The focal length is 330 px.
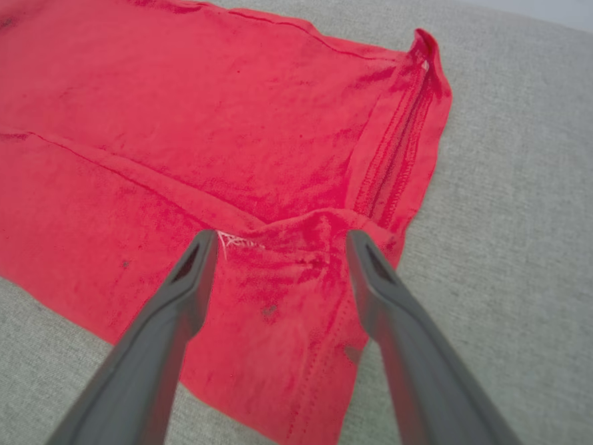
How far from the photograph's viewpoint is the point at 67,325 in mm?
152

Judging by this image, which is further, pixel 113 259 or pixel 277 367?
pixel 113 259

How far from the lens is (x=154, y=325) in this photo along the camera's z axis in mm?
70

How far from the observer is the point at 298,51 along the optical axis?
233mm

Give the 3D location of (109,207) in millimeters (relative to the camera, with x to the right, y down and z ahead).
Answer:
(-102, -8, 171)

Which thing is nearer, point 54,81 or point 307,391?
point 307,391

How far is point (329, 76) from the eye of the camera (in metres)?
0.219

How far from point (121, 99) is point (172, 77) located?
0.121 ft

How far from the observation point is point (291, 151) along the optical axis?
7.46 inches

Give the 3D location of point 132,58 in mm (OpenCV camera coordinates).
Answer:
(-121, -121, 230)

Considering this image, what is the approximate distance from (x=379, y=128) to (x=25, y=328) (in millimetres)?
217

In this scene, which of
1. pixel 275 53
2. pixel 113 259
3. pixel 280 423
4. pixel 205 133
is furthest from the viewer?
pixel 275 53

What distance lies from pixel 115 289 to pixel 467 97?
0.237 m

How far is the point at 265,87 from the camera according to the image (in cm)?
21.4

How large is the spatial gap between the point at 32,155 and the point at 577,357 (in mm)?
309

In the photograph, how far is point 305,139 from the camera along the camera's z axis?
19.4 cm

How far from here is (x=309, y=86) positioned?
21.5 centimetres

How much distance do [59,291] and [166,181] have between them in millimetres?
76

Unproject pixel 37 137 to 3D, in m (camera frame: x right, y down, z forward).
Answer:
(-0.164, -0.054, 0.192)

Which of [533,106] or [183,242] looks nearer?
[183,242]

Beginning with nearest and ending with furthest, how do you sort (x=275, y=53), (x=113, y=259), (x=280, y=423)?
(x=280, y=423)
(x=113, y=259)
(x=275, y=53)

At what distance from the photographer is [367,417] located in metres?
0.138

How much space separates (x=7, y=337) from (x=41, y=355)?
0.076 ft
